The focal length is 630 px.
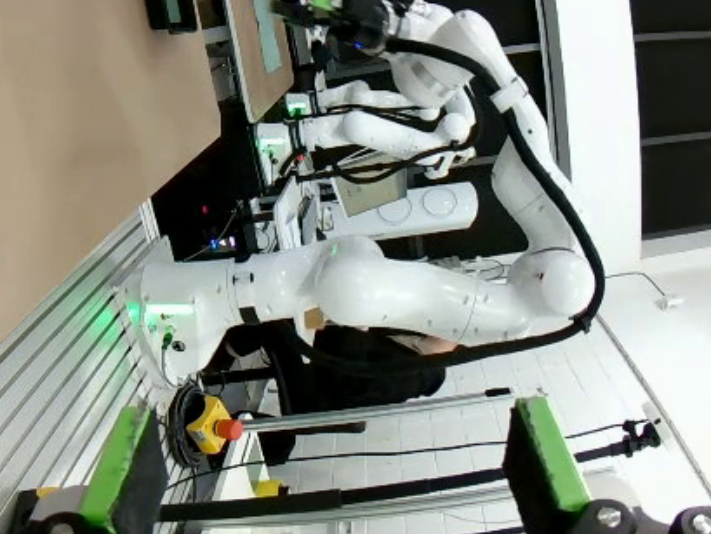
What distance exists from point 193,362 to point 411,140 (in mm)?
1417

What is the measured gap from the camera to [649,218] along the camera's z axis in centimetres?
514.7

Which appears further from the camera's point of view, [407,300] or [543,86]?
[543,86]

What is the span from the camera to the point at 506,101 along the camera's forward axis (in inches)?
37.12

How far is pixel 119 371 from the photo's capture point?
879mm

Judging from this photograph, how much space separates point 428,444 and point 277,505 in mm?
2862

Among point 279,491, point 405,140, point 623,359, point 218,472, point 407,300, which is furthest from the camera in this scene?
point 623,359

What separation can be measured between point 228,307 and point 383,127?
1297 mm

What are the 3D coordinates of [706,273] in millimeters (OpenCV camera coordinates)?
(2920, 83, 4694)

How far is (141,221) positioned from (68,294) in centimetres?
27.0

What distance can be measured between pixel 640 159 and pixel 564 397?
2398 millimetres

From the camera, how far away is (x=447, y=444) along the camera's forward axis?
133.74 inches

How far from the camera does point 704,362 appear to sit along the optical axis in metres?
3.647

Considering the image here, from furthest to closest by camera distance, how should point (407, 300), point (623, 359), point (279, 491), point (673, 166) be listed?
point (673, 166)
point (623, 359)
point (279, 491)
point (407, 300)

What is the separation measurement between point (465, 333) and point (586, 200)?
169.00 inches

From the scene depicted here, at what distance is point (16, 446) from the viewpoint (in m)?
0.599

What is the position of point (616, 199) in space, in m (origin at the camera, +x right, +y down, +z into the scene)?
(2.130, -0.537, 4.830)

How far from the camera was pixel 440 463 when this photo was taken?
10.715 feet

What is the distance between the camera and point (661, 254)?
16.891ft

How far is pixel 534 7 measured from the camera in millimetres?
4523

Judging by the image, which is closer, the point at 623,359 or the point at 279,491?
the point at 279,491

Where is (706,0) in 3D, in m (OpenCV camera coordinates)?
(2.971, -2.193, 4.393)
